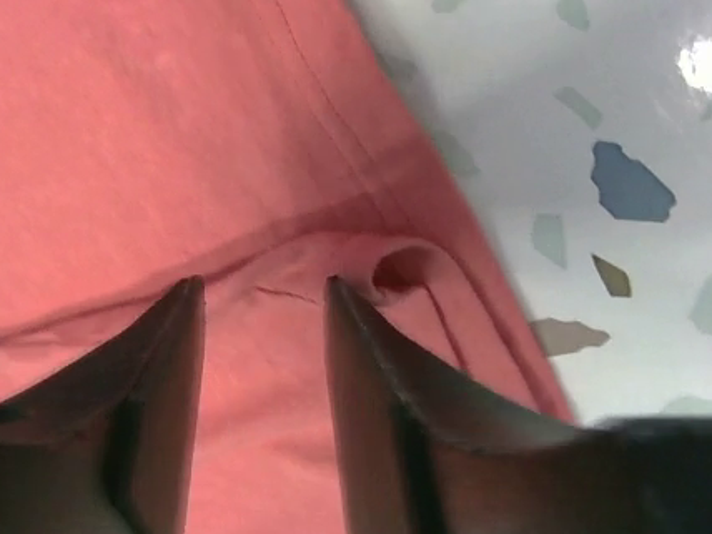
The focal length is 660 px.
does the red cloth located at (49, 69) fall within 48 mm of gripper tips nope
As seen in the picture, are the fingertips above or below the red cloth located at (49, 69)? below
